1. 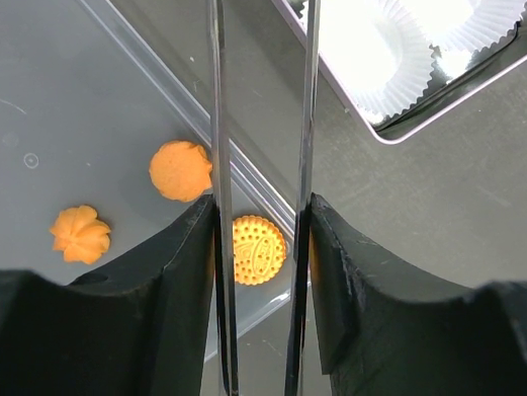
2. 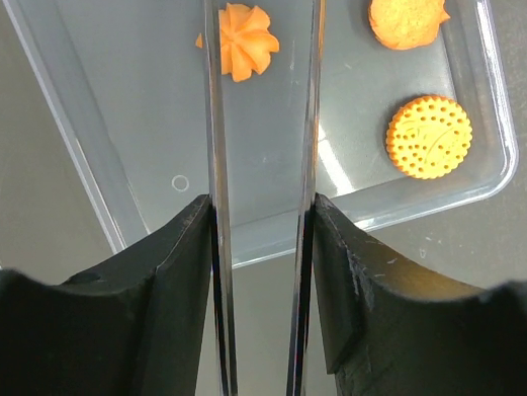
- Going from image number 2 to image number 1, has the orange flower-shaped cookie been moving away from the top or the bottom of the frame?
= the top
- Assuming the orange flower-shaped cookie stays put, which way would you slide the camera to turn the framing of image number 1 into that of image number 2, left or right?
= left
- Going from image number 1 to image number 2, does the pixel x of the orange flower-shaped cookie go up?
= yes
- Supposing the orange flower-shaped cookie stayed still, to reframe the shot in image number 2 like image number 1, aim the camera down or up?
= up
